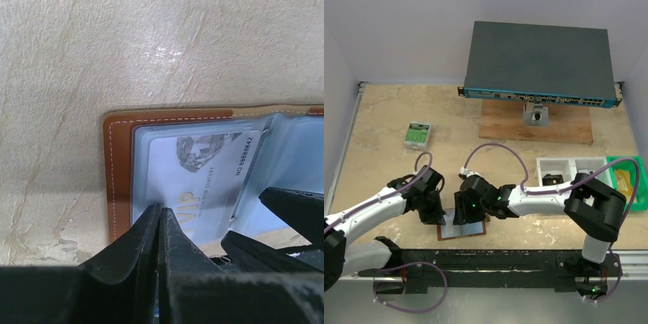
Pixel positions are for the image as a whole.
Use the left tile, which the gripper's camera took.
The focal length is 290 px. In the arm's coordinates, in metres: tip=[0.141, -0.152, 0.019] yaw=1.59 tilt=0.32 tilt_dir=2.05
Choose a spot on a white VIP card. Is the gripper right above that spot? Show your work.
White VIP card: pixel (202, 172)
Spot straight below the gripper: (153, 191)
Offset right in the image: about 0.025 m
Offset up in the image: about 0.016 m
Image right, in the arm's axes = (cos(yaw), sin(yaw)) = (cos(1.59), sin(1.59)) = (-0.019, 1.000)
Image up, in the arm's axes = (-sin(yaw), cos(yaw)) = (-1.000, -0.019)
Move = offset right * image right + offset up * image up = 0.025 * (-0.019, 1.000) + 0.016 * (-1.000, -0.019) = (-0.016, 0.025) m
Goal = tip + move = (0.141, -0.152) + (-0.016, 0.025) = (0.125, -0.127) m
Distance to move = sqrt((-0.016)^2 + 0.025^2) = 0.030 m
Lined up (within 0.02 m)? 0.030 >= 0.02, so no
